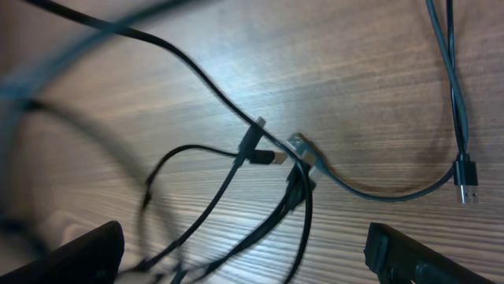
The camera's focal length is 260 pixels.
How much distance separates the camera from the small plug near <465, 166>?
Close to 19 centimetres.
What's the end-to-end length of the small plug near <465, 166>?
Looks like 4 centimetres.
